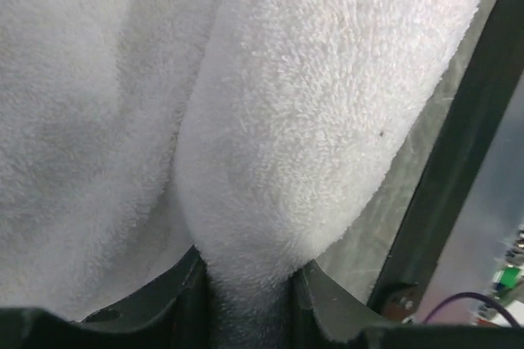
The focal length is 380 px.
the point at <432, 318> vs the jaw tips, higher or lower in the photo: lower
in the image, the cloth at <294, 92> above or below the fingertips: above
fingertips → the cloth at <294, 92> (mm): 67
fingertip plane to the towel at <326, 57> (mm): 14
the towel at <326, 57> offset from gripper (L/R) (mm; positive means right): +21
